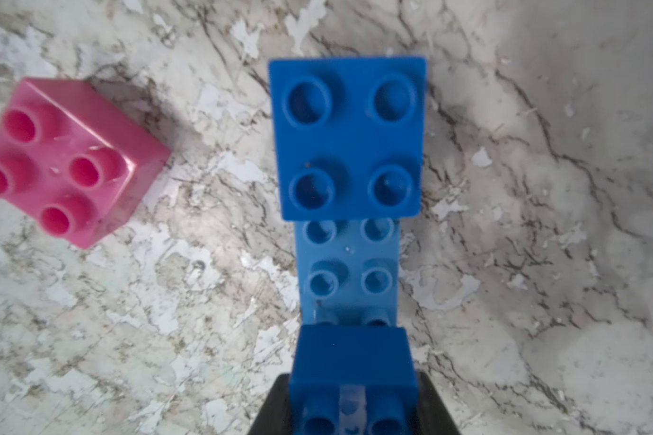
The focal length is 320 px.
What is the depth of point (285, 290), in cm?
12.1
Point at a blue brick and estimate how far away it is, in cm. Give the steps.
Location: (352, 389)
Opposite edges: (290, 403), (415, 406)
Size in the image = sqrt((415 - 290)**2 + (406 - 403)**2) = 125 px
Physical size ~ 2.9 cm
Depth = focal length * physical size / size in the image = 320 * 2.9 / 125 = 7.4 cm
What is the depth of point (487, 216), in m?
0.12
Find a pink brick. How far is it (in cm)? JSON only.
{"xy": [71, 160], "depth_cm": 7.9}
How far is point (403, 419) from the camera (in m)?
0.07
